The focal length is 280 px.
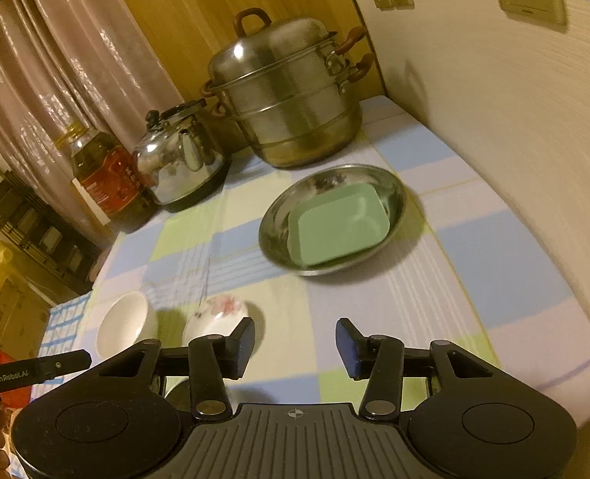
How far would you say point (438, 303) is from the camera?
0.27m

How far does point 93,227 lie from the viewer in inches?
76.23

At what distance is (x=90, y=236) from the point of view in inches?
78.85

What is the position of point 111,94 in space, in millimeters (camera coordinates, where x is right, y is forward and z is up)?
(-1081, 1299, 878)

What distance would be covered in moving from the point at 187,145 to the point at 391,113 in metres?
0.45

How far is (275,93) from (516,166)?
1.288 ft

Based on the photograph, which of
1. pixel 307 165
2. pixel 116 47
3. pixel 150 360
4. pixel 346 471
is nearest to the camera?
pixel 346 471

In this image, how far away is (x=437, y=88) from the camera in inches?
15.77

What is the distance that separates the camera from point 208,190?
65.7 cm

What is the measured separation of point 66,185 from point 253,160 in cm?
186.8

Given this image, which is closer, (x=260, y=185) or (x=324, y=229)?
(x=324, y=229)

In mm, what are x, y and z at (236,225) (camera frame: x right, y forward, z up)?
(-107, 524, 26)

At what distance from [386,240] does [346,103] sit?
31.9cm

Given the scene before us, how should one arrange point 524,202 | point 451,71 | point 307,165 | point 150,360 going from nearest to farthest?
point 150,360
point 524,202
point 451,71
point 307,165

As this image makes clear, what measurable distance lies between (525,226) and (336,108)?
0.37 meters

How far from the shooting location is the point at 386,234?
344mm

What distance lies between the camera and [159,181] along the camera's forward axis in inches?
24.82

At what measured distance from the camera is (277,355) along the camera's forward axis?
30.5 cm

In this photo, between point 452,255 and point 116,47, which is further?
point 116,47

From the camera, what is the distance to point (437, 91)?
40.7cm

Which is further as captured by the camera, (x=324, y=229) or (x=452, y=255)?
(x=324, y=229)

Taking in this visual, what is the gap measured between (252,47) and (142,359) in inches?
19.94

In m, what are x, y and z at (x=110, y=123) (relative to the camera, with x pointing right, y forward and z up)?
(-1.126, 1.412, 0.730)
